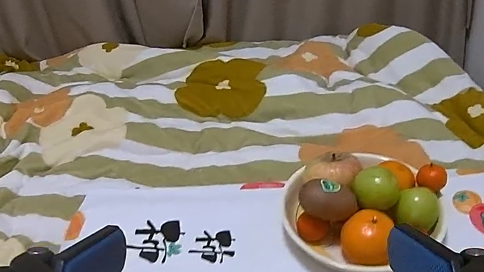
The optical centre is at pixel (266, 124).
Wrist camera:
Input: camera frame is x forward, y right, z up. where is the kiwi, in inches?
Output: [16.3, 2.8, -2.6]
